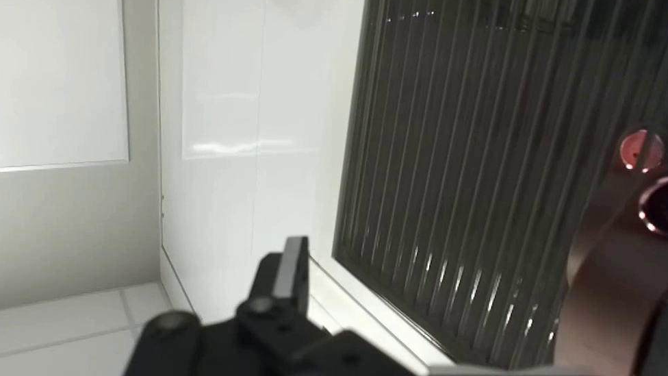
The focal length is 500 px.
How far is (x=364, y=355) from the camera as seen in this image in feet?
0.296

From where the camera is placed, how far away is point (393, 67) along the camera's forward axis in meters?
0.301

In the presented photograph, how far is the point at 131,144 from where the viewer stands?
2564 millimetres

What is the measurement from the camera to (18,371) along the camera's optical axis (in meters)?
2.242

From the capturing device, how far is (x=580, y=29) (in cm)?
20.5

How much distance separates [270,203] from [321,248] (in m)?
0.955

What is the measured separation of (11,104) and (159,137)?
648mm

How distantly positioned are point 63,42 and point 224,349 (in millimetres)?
2503

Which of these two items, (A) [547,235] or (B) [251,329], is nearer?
(B) [251,329]

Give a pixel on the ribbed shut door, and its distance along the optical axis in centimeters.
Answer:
(492, 106), 24.5 centimeters

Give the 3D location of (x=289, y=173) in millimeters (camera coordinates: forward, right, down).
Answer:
(1208, -107, -34)

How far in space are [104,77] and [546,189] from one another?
2498 mm

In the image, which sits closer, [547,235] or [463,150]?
[547,235]

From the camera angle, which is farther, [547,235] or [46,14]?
[46,14]

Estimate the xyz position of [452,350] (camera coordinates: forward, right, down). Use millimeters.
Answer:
(283, 68, 93)

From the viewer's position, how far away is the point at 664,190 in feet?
0.561

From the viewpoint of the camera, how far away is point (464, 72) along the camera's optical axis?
0.845 feet

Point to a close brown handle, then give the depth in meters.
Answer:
(608, 305), 0.142 meters

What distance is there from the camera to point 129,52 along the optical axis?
7.872 ft
